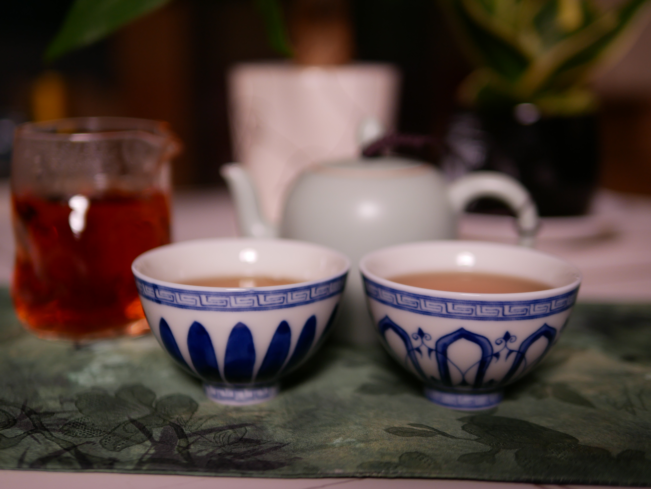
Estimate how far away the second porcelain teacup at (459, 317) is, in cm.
33.8
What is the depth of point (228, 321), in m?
0.318
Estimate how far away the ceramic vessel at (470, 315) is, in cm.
33.8
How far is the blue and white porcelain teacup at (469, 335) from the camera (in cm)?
33.8
